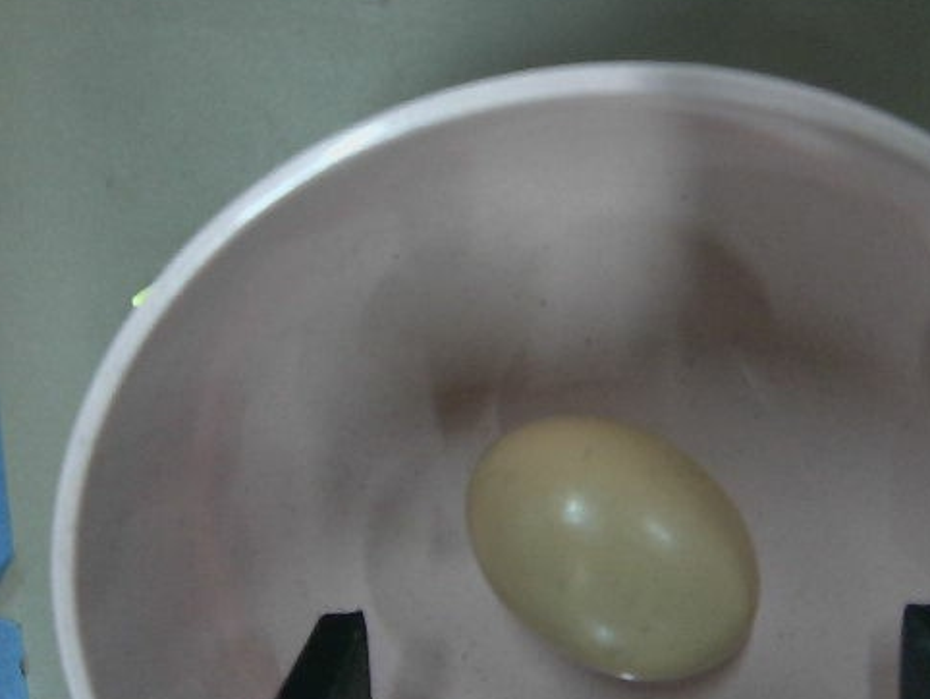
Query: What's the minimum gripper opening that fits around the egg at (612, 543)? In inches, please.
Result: ~1.6 inches.
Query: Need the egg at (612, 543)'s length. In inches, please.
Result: ~2.3 inches.
